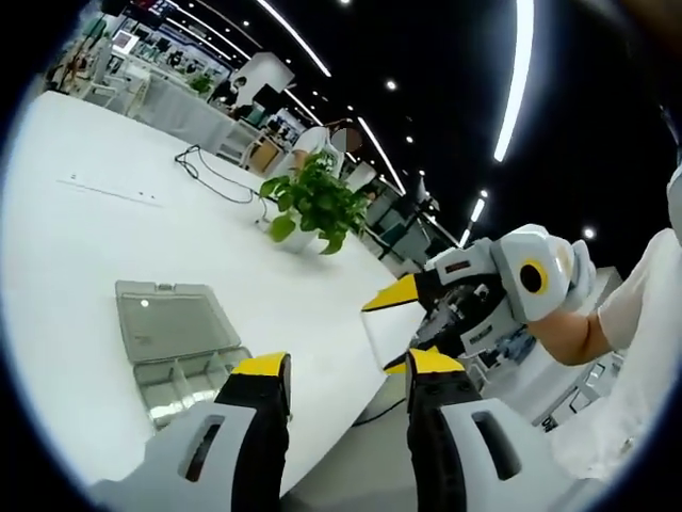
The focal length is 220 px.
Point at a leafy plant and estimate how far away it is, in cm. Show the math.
Location: (315, 200)
Opposite edges: (270, 235), (348, 189)
Size in the image = √((348 − 270)² + (235 − 189)²) = 91 px
Real size ≈ 27.3 cm
Distance from the camera = focal length × real size ÷ size in the image = 220 × 27.3 ÷ 91 = 66.0 cm
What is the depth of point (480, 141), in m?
2.733
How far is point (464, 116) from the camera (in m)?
2.549
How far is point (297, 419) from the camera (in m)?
0.261
